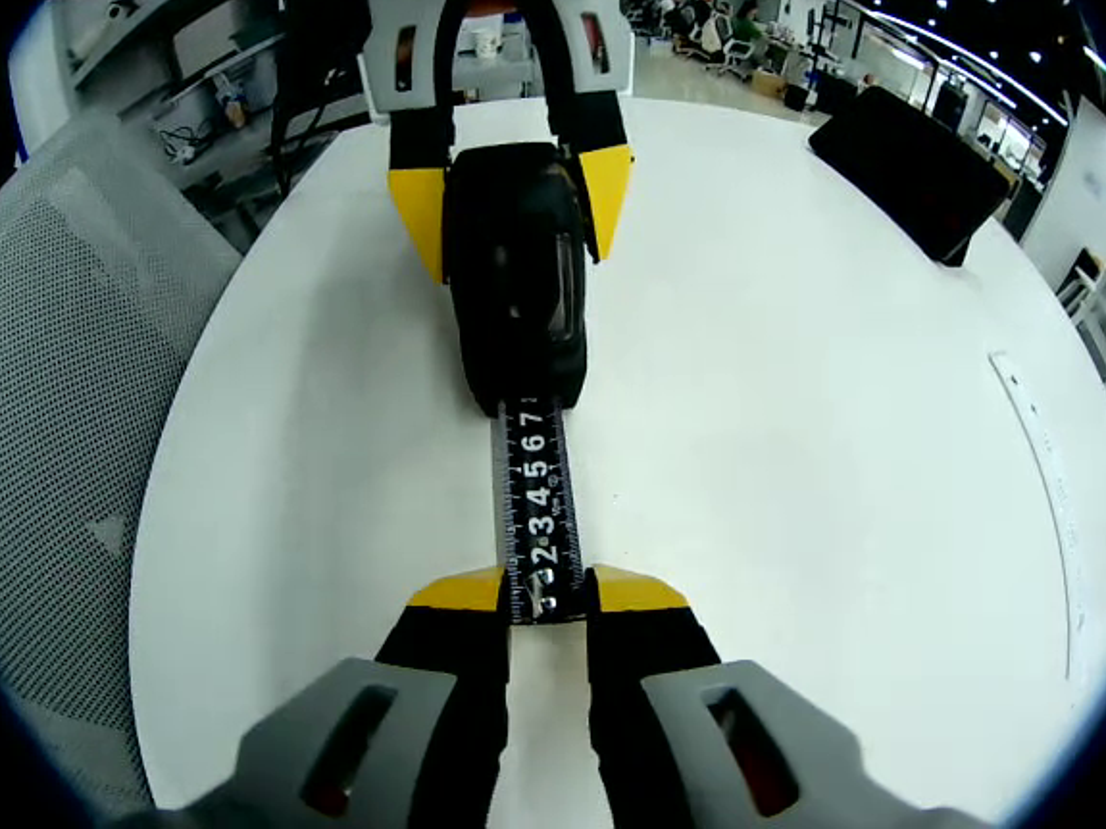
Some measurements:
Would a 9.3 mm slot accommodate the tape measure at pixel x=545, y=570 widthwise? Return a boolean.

false

